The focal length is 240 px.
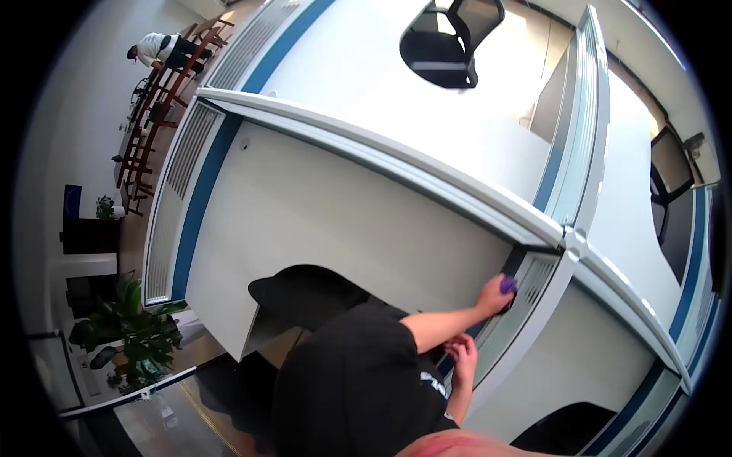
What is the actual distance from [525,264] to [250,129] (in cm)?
138.8

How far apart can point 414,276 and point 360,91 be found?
1.177 meters

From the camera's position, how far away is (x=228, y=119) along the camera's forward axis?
0.998 metres

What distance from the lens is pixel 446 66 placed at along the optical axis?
88.6 cm

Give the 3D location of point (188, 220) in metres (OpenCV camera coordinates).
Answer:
(-1.049, -0.096, 1.036)

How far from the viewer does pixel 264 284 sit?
3.275 ft

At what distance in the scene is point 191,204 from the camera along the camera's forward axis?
1.017 m

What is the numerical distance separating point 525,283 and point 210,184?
4.989ft

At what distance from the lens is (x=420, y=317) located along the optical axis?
447 mm

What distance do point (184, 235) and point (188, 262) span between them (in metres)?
0.189

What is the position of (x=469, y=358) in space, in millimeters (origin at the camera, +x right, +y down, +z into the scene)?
(224, 277, 446)

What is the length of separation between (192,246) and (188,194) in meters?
0.328

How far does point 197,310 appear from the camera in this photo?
4.342 feet

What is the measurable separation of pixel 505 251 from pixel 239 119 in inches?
58.11

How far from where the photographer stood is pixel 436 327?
45.0 centimetres

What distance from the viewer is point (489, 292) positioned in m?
0.561

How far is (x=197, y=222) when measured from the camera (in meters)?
1.099

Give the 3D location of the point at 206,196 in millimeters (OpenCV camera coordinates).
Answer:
(-949, -235, 1092)
